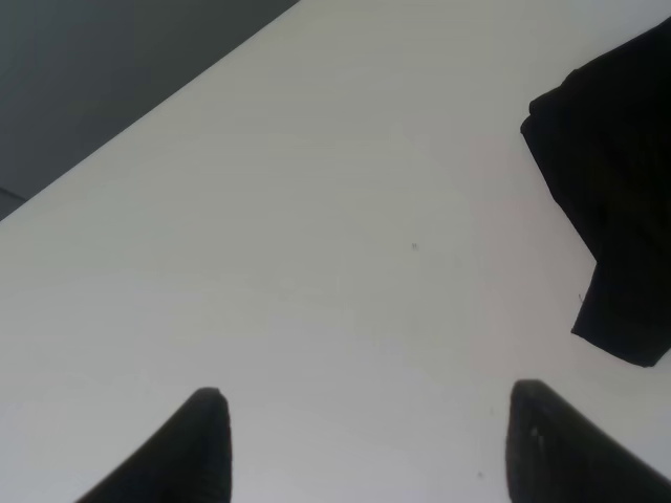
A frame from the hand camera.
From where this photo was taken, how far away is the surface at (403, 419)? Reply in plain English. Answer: The camera is separated from the surface at (403, 419) by 0.35 m.
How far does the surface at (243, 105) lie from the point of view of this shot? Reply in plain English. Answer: The range from the camera to the surface at (243, 105) is 0.41 m.
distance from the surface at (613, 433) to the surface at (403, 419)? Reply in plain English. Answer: Going straight from the surface at (613, 433) to the surface at (403, 419) covers 0.11 m.
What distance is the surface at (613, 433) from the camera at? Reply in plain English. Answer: The range from the camera to the surface at (613, 433) is 0.33 m.
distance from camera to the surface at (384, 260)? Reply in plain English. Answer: In camera coordinates, the surface at (384, 260) has a depth of 0.37 m.
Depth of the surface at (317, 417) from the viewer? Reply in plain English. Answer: Measured from the camera, the surface at (317, 417) is 0.36 m away.
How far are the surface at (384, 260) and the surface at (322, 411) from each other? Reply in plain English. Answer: The surface at (384, 260) and the surface at (322, 411) sit about 0.09 m from each other.
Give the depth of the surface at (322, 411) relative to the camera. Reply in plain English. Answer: From the lens, the surface at (322, 411) is about 0.36 m away.
